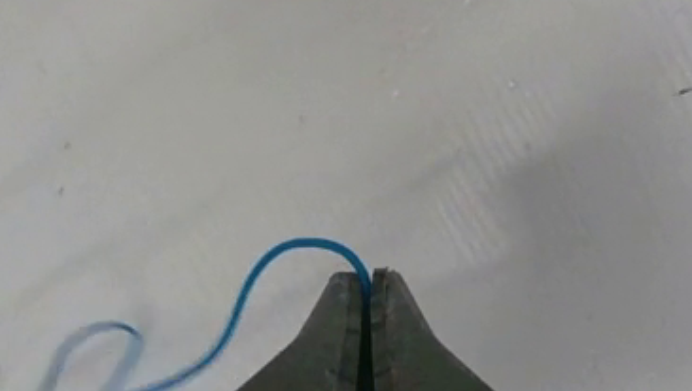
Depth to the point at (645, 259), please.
23.4 centimeters.
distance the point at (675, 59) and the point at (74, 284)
22.0 centimeters.
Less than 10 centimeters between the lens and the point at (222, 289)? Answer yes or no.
No.
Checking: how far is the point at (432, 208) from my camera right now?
25.5 centimeters.
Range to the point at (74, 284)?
30.4 centimeters.
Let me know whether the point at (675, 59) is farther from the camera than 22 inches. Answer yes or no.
No.
